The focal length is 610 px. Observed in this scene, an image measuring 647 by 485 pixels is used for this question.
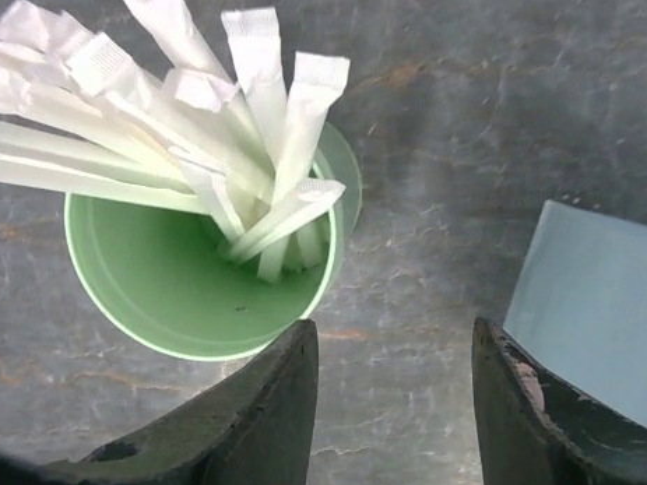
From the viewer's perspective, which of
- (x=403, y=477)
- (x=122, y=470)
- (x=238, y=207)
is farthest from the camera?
(x=403, y=477)

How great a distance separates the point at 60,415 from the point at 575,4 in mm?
427

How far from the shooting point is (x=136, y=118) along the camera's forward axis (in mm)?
188

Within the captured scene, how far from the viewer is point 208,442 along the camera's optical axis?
0.257ft

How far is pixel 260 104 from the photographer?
0.610 ft

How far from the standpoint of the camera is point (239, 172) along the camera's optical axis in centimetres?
23.6

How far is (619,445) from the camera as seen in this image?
7.0cm

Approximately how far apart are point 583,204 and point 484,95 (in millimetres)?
94

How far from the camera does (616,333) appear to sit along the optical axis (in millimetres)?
209

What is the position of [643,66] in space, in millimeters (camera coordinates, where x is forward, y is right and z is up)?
(348, 194, 108)

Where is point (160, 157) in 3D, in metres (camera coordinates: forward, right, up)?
(0.225, -0.057, 0.030)

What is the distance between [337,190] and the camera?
0.184 metres

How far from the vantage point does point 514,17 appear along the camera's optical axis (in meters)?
0.352

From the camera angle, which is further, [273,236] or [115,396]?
[115,396]

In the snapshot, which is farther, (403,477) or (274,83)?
(403,477)

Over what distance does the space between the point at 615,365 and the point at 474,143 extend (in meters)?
0.198

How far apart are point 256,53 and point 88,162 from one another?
0.319ft

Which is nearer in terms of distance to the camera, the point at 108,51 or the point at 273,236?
the point at 108,51

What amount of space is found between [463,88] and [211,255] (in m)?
0.182

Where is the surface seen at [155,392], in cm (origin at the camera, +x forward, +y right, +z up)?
(42.2, -11.2, -10.1)

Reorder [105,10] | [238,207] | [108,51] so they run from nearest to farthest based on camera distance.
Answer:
[108,51] < [238,207] < [105,10]

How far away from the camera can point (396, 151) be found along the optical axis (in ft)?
1.230

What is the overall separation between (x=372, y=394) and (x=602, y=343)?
21.3 cm
